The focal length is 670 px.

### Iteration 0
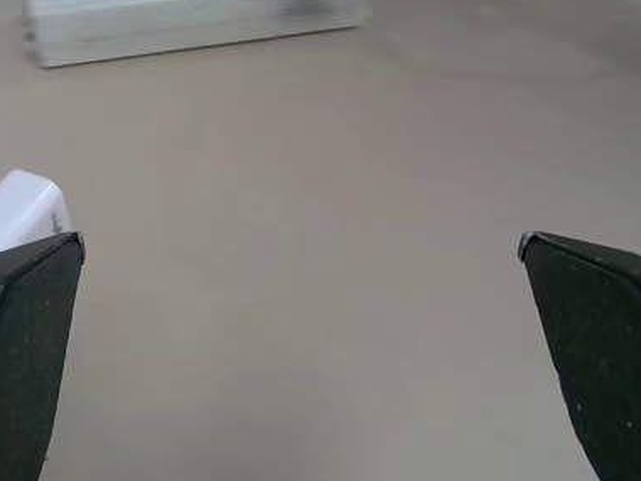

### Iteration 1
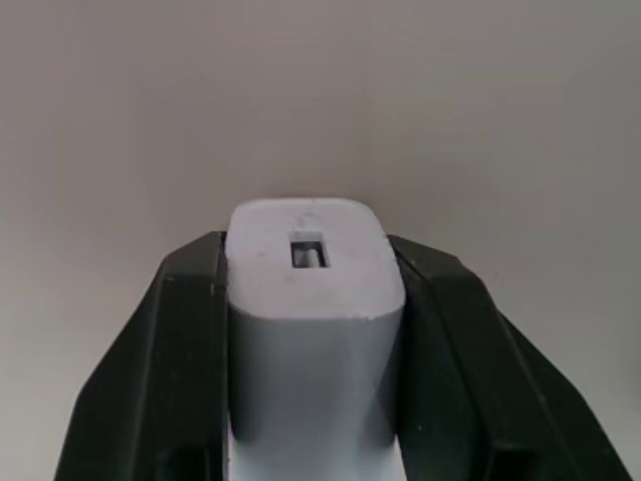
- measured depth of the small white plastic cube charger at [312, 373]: 8 centimetres
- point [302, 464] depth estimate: 8 centimetres
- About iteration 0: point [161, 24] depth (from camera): 32 centimetres
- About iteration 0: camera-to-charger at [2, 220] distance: 20 centimetres
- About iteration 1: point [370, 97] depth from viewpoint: 10 centimetres
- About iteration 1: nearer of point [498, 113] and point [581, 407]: Point [581, 407]
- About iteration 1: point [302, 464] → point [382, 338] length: 2 centimetres
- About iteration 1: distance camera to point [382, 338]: 8 centimetres
